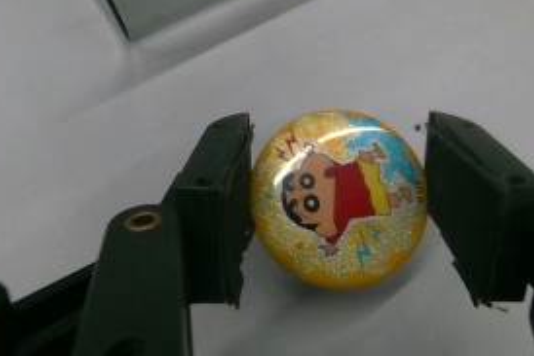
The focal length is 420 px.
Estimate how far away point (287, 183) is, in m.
0.088
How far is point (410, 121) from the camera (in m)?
0.141
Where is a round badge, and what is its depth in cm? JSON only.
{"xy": [338, 183], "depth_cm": 8.7}
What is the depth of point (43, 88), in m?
0.148
